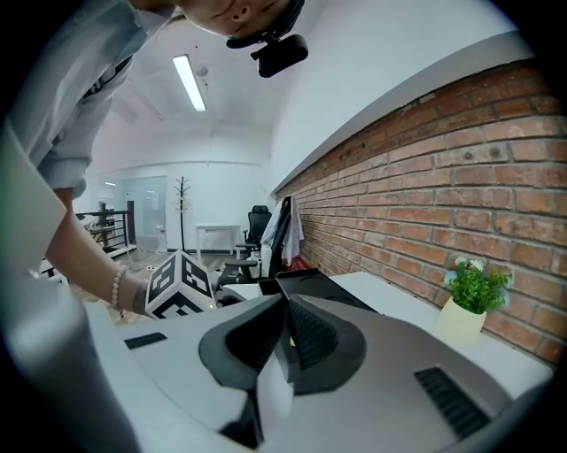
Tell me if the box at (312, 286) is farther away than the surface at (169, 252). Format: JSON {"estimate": false}
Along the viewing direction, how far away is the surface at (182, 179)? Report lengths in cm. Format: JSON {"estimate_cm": 242.6}
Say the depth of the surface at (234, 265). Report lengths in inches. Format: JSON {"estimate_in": 36.0}
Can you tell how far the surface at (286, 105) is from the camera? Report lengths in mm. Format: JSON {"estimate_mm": 1565}
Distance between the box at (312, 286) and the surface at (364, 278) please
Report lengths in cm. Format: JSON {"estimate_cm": 33.8}
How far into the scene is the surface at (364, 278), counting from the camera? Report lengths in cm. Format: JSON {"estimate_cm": 50.7}
